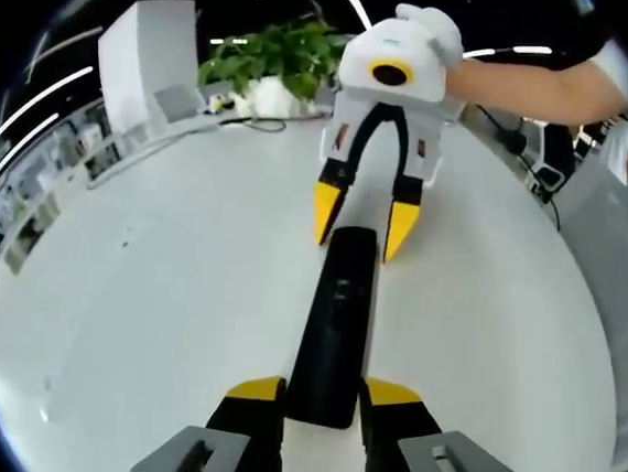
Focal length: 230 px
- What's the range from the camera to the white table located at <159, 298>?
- 0.169 metres.
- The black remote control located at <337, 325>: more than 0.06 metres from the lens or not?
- Yes.
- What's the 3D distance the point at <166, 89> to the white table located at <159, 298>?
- 2.167 metres.
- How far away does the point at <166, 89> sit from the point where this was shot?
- 1.434 metres.
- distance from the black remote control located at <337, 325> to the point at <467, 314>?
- 0.104 metres.
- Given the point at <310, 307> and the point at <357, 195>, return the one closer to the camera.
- The point at <310, 307>.
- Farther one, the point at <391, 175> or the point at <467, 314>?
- The point at <391, 175>.
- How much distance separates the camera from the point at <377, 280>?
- 0.174 metres.
